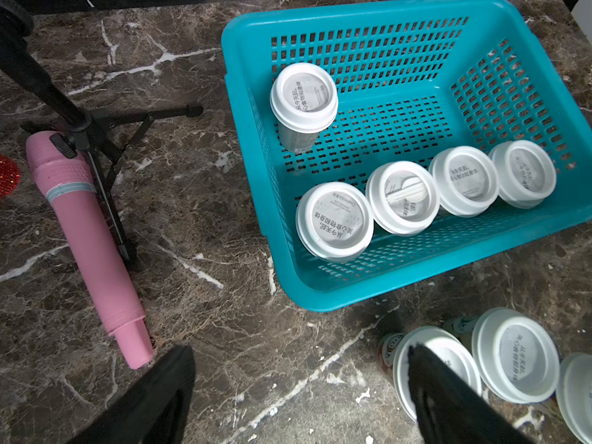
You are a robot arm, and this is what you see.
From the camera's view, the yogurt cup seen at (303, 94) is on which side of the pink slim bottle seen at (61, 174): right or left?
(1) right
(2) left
1
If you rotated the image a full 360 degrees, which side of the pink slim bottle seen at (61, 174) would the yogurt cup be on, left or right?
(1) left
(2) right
2
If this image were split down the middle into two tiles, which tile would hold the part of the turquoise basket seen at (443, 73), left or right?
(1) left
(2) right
2
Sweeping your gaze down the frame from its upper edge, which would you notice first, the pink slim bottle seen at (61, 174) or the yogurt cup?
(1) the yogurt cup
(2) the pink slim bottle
1
